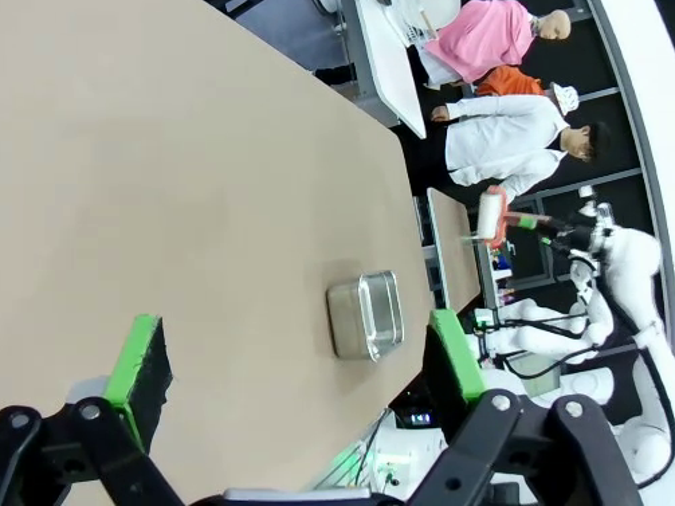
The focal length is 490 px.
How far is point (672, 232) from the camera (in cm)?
320.3
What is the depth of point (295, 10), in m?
3.140
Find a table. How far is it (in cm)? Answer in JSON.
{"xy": [132, 130], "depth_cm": 40.9}
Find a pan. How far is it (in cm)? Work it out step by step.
Location: (368, 317)
Edge pixels: (359, 277), (371, 359)
Span in pixels = √((371 - 359)² + (359 - 277)²) = 83 px
Real span ≈ 11.6 cm
Depth = focal length · real span / span in pixels = 490 · 11.6 / 83 = 68.5 cm
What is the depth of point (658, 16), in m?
3.353
